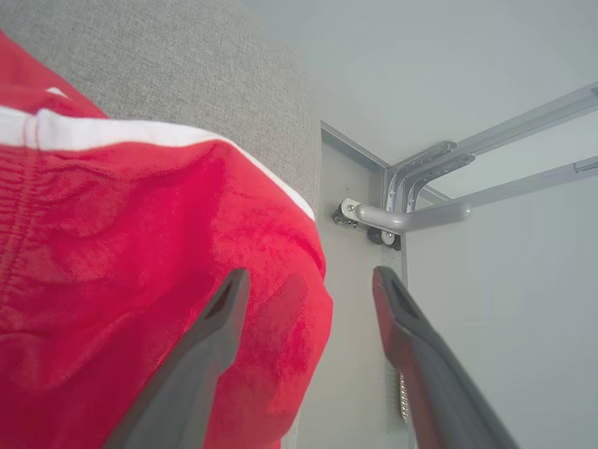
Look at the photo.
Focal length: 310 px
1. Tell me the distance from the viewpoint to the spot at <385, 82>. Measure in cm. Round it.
53 cm.
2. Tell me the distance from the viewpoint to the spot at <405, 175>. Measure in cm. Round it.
71 cm.
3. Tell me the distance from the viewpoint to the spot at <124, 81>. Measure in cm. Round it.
18 cm.
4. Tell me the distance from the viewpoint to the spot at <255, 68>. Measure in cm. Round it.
25 cm.
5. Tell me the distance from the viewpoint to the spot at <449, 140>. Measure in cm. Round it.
60 cm.
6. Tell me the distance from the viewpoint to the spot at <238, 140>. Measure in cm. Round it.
22 cm.
